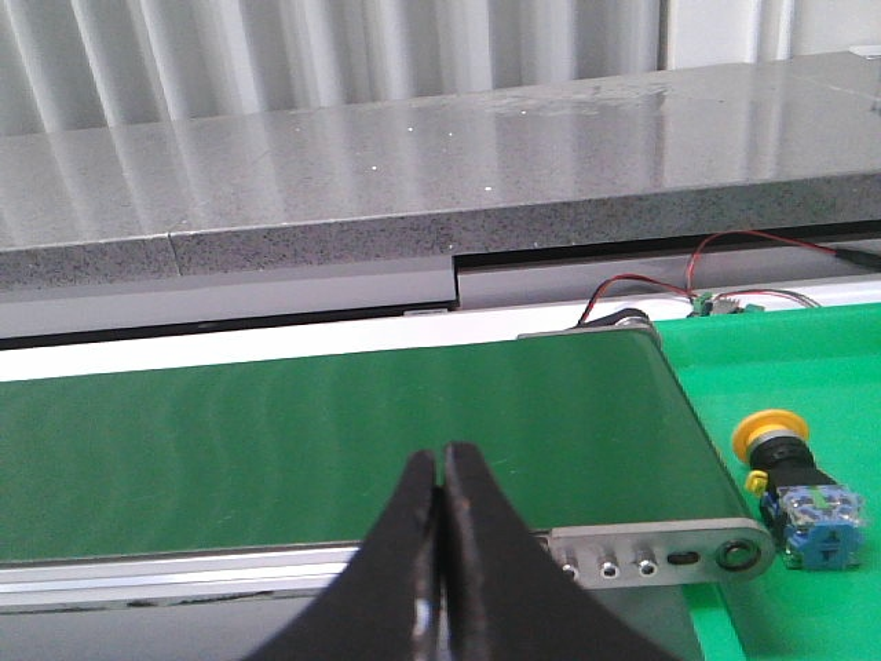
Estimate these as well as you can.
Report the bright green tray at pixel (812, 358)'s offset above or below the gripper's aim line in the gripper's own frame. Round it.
Down by 12 cm.
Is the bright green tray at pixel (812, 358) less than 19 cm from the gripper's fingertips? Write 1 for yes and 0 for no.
0
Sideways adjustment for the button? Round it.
Right by 17 cm.
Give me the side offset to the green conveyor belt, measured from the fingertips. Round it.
Left by 5 cm.
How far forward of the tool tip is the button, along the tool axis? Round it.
17 cm.
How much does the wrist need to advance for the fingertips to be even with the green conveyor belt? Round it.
19 cm.
